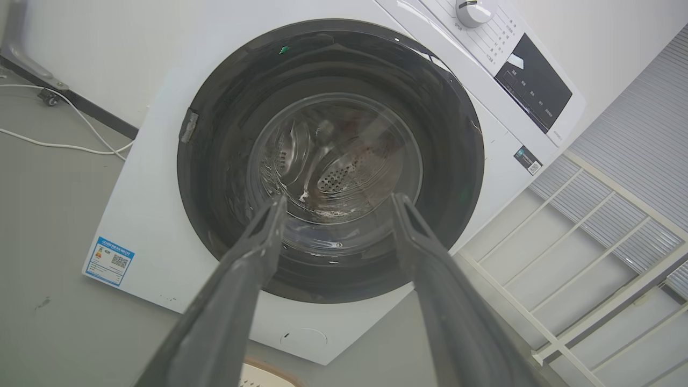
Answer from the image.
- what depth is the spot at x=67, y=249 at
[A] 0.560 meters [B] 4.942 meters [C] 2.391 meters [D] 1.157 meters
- [A]
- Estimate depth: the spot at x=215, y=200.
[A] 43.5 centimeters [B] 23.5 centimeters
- [A]
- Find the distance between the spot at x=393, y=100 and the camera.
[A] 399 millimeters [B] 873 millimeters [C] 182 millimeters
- [A]
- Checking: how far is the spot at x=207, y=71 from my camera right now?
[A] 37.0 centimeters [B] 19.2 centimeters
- [A]
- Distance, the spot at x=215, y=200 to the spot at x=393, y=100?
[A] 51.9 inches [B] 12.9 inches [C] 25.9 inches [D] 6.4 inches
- [B]
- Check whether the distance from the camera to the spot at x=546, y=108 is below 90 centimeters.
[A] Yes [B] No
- [A]
